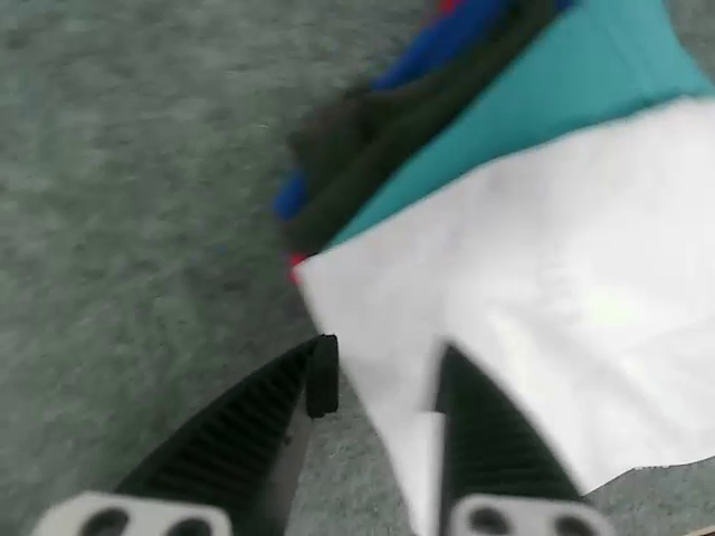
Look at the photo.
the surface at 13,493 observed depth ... 0.238 m.
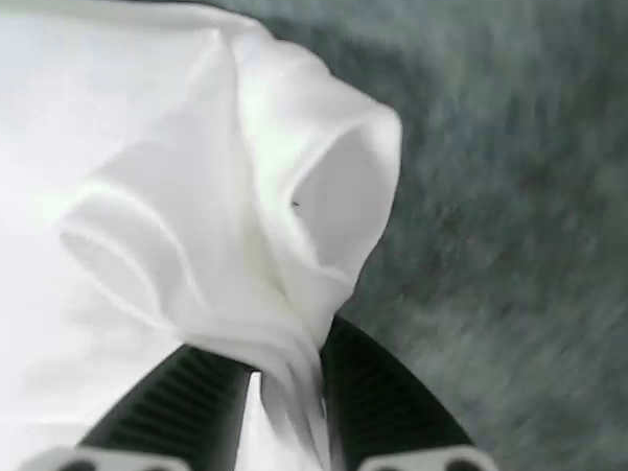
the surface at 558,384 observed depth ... 0.129 m.
